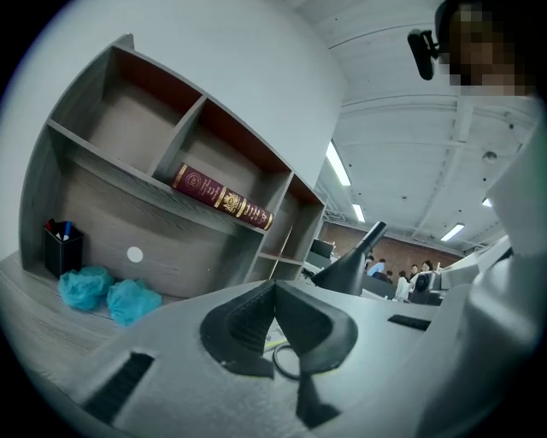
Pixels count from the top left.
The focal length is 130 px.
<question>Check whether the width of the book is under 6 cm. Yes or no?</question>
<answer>yes</answer>
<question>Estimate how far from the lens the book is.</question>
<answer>The camera is 18.0 cm from the book.</answer>
